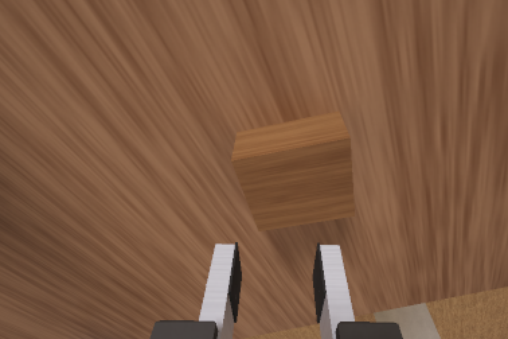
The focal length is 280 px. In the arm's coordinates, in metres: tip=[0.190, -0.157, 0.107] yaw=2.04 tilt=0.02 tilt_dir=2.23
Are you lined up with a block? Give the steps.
Block: pixel (296, 171)
Spot straight below the gripper: (276, 189)
Offset right in the image ~ 0.010 m
Offset up in the image ~ 0.013 m
Image right, in the arm's axes = (cos(yaw), sin(yaw)) = (cos(2.04), sin(2.04)) = (-0.452, 0.892)
Image up, in the arm's axes = (-sin(yaw), cos(yaw)) = (-0.892, -0.452)
Move = offset right * image right + offset up * image up = 0.010 * (-0.452, 0.892) + 0.013 * (-0.892, -0.452) = (-0.016, 0.003) m
Goal = tip + move = (0.190, -0.157) + (-0.016, 0.003) = (0.174, -0.154) m
Distance to move = sqrt((-0.016)**2 + 0.003**2) = 0.016 m
Lined up (within 0.02 m)? 0.016 < 0.02, so yes
